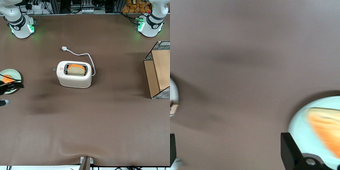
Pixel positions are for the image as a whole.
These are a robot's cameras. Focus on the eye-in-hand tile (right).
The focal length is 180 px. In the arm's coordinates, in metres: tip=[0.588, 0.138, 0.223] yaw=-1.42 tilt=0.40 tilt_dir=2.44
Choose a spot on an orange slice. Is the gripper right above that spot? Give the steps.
Orange slice: at (338, 132)
Going straight down, the gripper lands at: (271, 53)
Gap right in the picture ≈ 0.141 m
Gap up in the picture ≈ -0.137 m
Picture right, in the arm's axes = (cos(yaw), sin(yaw)) = (cos(-1.42), sin(-1.42)) = (0.150, -0.989)
Picture up, in the arm's axes = (-sin(yaw), cos(yaw)) = (0.989, 0.150)
Move = gap right × picture right + gap up × picture up = 0.141 × (0.150, -0.989) + (-0.137) × (0.989, 0.150) = (-0.114, -0.160) m
Target = tip + move = (0.588, 0.138) + (-0.114, -0.160) = (0.474, -0.022) m
Length of the move = √((-0.114)² + (-0.160)²) = 0.196 m
Lined up (within 0.02 m)? 0.196 ≥ 0.02, so no
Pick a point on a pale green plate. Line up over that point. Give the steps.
Pale green plate: at (299, 125)
Going straight down, the gripper lands at: (271, 53)
Gap right in the picture ≈ 0.071 m
Gap up in the picture ≈ -0.154 m
Picture right, in the arm's axes = (cos(yaw), sin(yaw)) = (cos(-1.42), sin(-1.42)) = (0.150, -0.989)
Picture up, in the arm's axes = (-sin(yaw), cos(yaw)) = (0.989, 0.150)
Move = gap right × picture right + gap up × picture up = 0.071 × (0.150, -0.989) + (-0.154) × (0.989, 0.150) = (-0.142, -0.093) m
Target = tip + move = (0.588, 0.138) + (-0.142, -0.093) = (0.446, 0.045) m
Length of the move = √((-0.142)² + (-0.093)²) = 0.170 m
Lined up before the move (within 0.02 m)? 0.170 ≥ 0.02, so no
